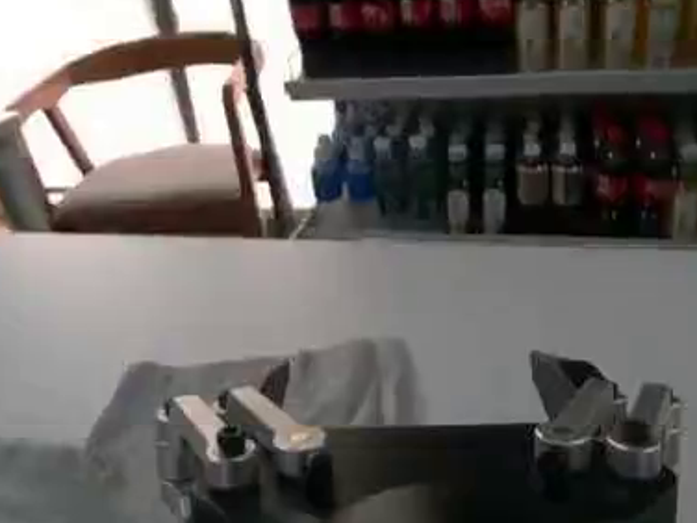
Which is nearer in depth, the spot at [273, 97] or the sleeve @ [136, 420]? The sleeve @ [136, 420].
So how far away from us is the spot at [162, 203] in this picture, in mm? 1445mm.
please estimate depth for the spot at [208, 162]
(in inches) 62in.
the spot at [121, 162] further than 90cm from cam Yes.
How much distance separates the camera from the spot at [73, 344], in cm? 44cm.
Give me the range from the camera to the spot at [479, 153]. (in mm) 1209mm.
